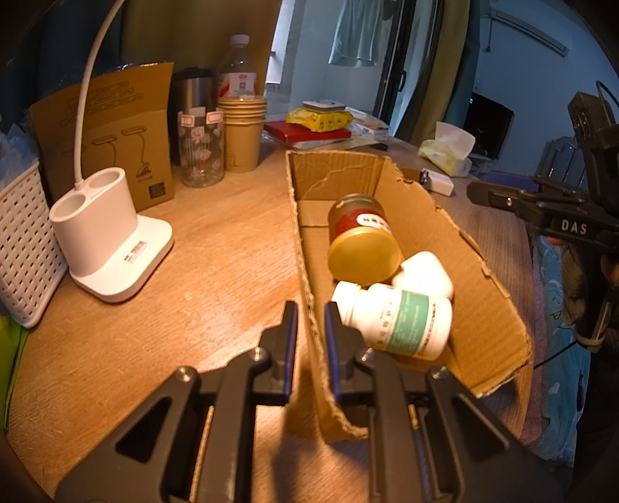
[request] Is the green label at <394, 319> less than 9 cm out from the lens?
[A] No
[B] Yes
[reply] [A] No
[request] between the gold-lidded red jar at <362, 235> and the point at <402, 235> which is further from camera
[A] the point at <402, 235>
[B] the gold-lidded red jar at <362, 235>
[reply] [A] the point at <402, 235>
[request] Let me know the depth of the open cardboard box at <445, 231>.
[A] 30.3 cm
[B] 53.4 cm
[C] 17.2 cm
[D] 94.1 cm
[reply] [C] 17.2 cm
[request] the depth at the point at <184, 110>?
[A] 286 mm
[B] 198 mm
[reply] [A] 286 mm
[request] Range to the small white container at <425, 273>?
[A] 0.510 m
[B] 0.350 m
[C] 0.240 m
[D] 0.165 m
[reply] [D] 0.165 m
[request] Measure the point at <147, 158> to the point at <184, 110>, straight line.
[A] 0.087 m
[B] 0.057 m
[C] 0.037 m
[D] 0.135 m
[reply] [D] 0.135 m
